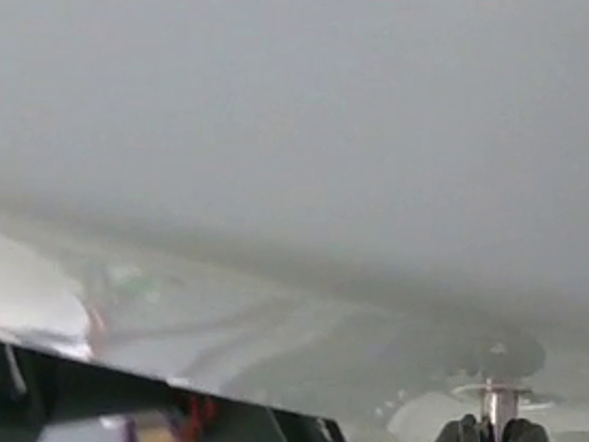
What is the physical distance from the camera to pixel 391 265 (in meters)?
0.105

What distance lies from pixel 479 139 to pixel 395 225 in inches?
0.64

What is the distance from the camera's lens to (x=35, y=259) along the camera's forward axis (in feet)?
0.346

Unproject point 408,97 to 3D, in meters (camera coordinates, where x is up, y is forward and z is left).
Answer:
(0.014, 0.111, -0.014)

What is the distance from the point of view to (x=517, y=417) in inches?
5.42

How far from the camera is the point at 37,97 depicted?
0.320 feet

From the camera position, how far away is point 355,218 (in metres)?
0.104

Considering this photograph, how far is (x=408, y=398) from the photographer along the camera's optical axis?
14.7 centimetres

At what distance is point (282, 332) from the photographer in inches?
4.70

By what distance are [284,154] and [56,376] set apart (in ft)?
0.876

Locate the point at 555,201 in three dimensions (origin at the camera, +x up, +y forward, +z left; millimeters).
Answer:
(3, 113, -32)

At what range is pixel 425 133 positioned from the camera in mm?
110

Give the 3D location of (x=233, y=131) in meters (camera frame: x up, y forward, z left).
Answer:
(0.009, 0.103, 0.006)

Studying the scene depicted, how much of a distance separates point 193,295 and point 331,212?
0.063 ft

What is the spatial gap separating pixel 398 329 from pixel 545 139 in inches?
1.19

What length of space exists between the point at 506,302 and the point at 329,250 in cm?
2.3

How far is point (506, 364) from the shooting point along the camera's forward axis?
0.408 feet

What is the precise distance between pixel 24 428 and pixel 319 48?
0.259 m
